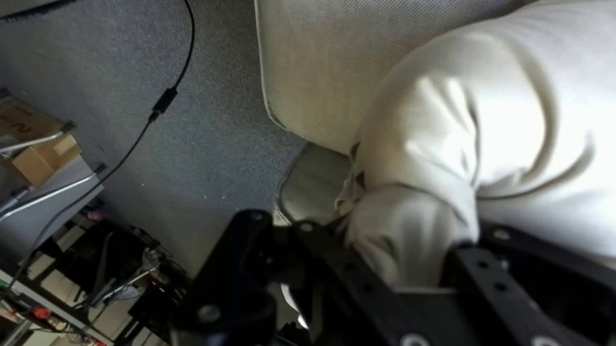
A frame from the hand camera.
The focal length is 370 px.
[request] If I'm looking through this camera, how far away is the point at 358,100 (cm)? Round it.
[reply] 29 centimeters
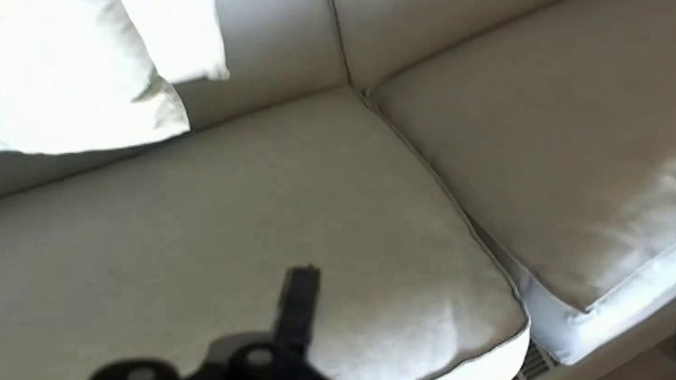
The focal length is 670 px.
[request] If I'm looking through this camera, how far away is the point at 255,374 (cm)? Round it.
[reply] 11 centimeters
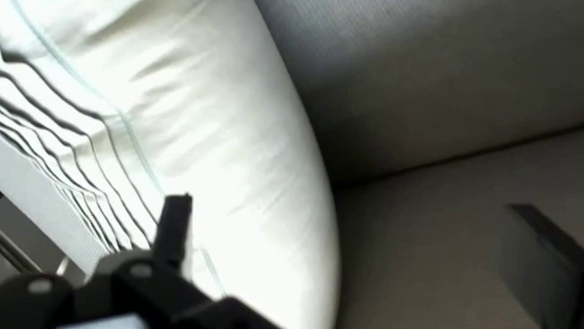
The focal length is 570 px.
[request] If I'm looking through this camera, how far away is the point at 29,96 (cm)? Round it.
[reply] 25 centimeters
